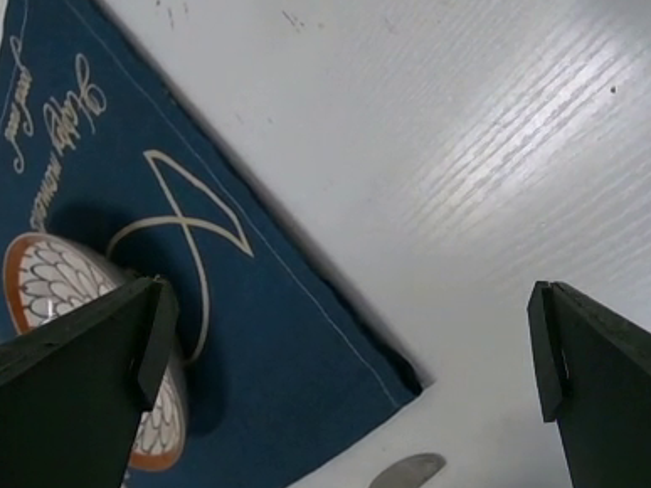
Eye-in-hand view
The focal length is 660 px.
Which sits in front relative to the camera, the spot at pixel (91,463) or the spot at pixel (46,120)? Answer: It's the spot at pixel (91,463).
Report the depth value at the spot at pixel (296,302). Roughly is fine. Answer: Approximately 391 millimeters.
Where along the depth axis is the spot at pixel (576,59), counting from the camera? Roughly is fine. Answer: Roughly 240 millimeters from the viewpoint.
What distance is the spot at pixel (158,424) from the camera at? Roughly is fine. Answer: About 543 millimeters.
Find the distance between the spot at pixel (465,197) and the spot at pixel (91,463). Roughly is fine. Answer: I'd say 214 millimeters.
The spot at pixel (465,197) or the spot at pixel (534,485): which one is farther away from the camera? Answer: Probably the spot at pixel (534,485).
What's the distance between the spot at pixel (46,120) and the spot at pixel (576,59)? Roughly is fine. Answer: Around 380 millimeters.
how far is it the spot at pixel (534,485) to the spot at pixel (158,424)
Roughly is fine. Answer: Around 311 millimeters.
